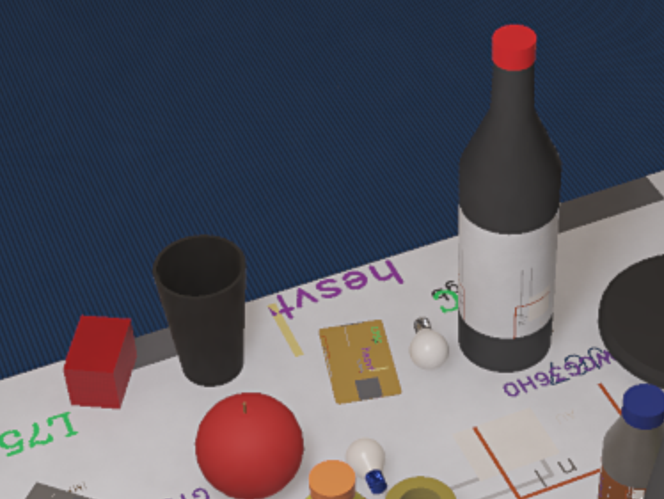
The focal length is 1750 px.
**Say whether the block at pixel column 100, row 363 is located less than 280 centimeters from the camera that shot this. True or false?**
True

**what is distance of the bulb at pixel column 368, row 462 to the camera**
130 centimeters

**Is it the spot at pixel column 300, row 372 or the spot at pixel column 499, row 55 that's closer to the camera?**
The spot at pixel column 499, row 55

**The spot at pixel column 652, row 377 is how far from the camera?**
137 centimeters

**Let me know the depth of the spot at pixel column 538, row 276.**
133 centimeters

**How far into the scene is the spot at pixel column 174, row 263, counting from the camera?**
137 centimeters

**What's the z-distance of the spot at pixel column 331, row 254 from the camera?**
284 centimeters

